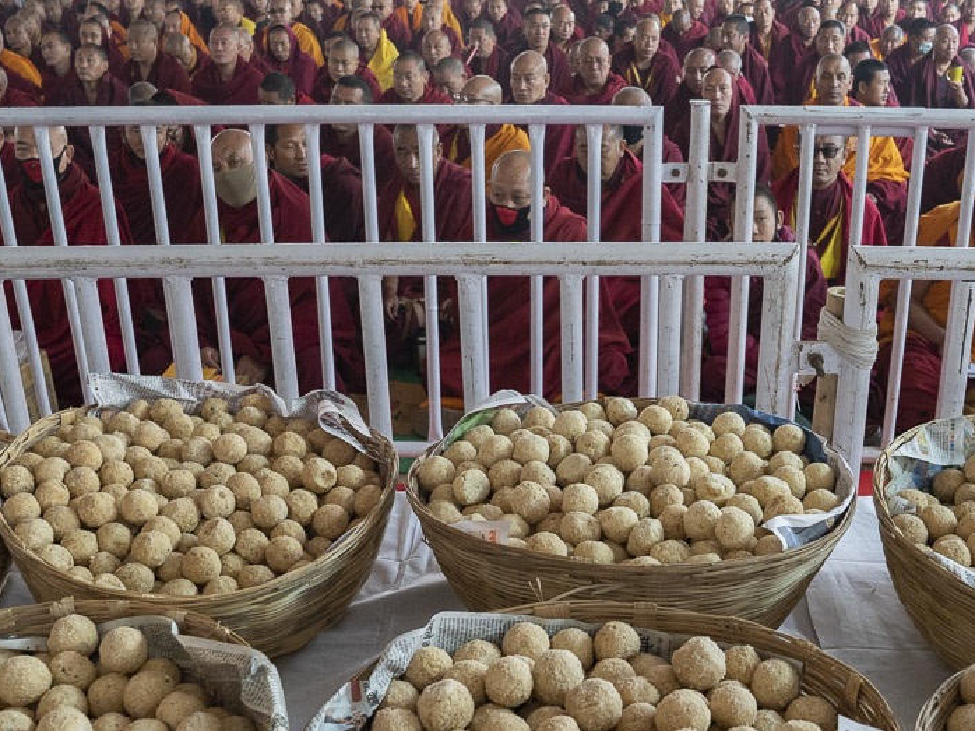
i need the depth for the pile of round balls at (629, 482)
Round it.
1.8 metres
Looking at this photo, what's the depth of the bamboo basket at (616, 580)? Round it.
1.6 metres
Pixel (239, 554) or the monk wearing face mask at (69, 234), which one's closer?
Pixel (239, 554)
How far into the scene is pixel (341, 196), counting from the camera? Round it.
4.3 metres
